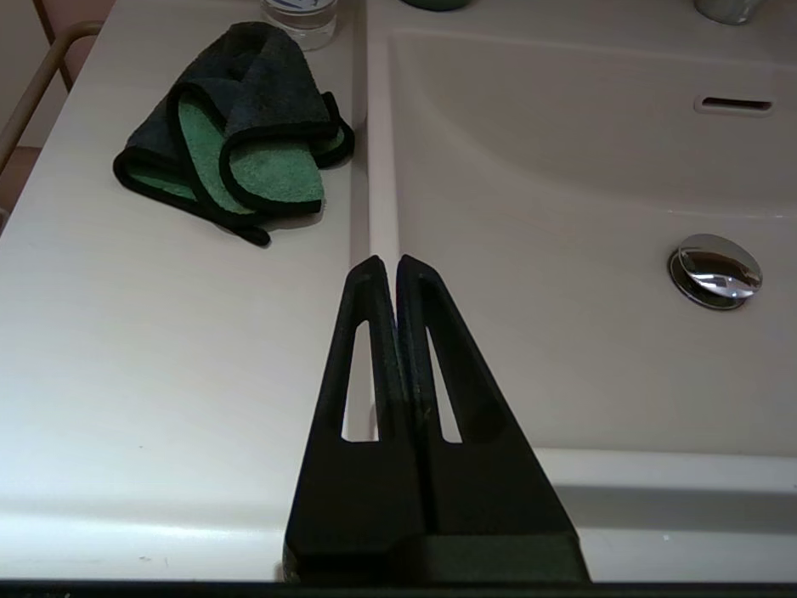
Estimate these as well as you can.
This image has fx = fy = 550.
| the folded dark grey towel near <232, 126> width estimate | 13.0 cm. |
| camera-nearest of the folded dark grey towel near <232, 126> and the chrome drain plug near <717, 268> | The folded dark grey towel. |
| the chrome drain plug near <717, 268> / the folded dark grey towel near <232, 126> distance | 39.3 cm. |
